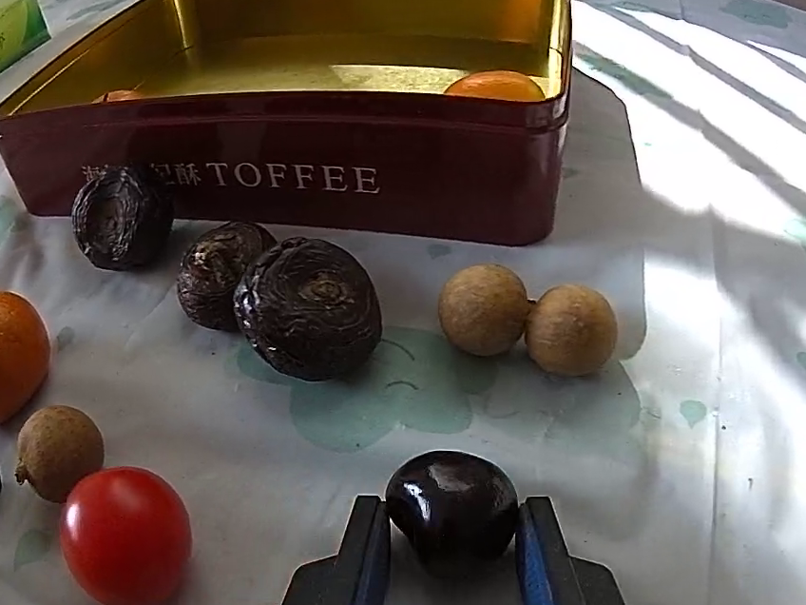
Across, is the tan fruit at (573, 327) bigger than 5 centimeters?
no

How much is the width of the small dark fruit at (451, 503)? [cm]
2.3 centimeters

Taking depth into account, what's the distance between the tan fruit at (573, 327) and the small dark fruit at (451, 503)? [cm]
5.5 centimeters

